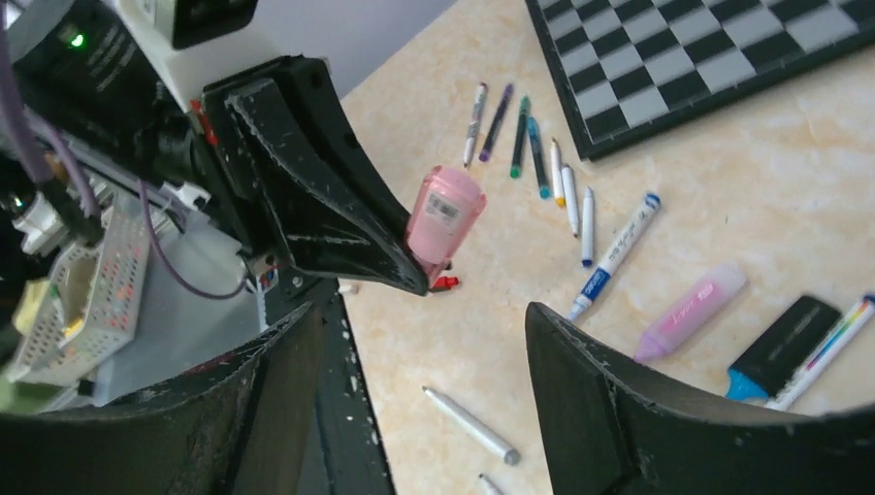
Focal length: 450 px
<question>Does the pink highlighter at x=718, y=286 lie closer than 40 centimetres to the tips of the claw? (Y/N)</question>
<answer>Y</answer>
